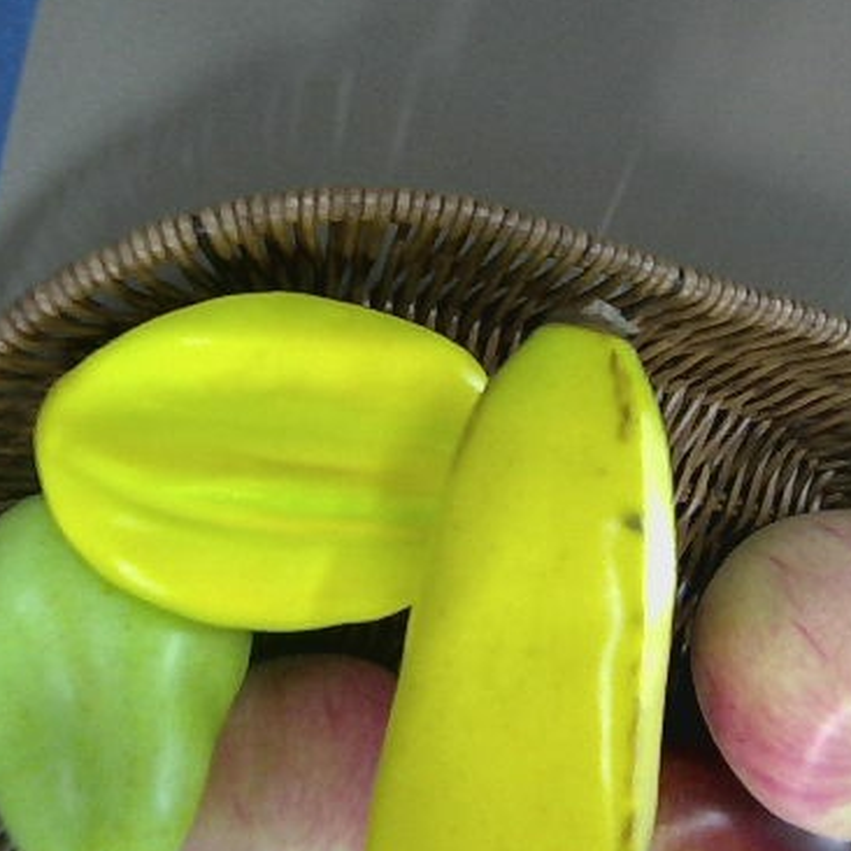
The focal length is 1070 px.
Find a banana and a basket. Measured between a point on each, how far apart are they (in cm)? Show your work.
Banana: at (515, 803), depth ≈ 13.6 cm
Basket: at (798, 408), depth ≈ 30.5 cm
Difference in the image plane ≈ 10.7 cm
Depth difference = 30.5 - 13.6 = 16.9 cm
Straight-line distance = √(difference in the image plane² + depth difference²) = √(10.7² + 16.9²) = 20.0 cm
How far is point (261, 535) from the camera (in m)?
0.241
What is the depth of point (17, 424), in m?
0.271
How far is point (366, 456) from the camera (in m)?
0.243
